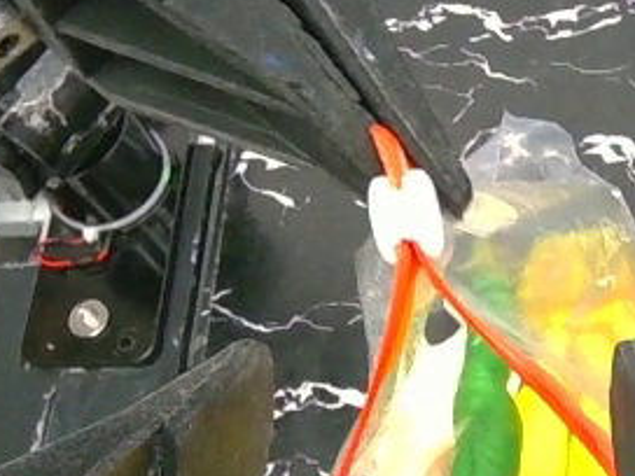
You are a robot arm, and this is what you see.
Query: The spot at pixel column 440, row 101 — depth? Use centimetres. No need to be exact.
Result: Close to 50cm.
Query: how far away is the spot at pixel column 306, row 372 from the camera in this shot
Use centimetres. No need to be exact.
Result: Roughly 45cm.
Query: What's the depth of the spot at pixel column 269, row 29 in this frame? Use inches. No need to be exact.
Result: Roughly 6in from the viewpoint.
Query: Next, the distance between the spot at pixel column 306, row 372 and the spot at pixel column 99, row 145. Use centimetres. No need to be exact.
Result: About 14cm.
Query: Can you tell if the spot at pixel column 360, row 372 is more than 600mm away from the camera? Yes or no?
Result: no
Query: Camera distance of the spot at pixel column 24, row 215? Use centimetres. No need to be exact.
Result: I'd estimate 52cm.
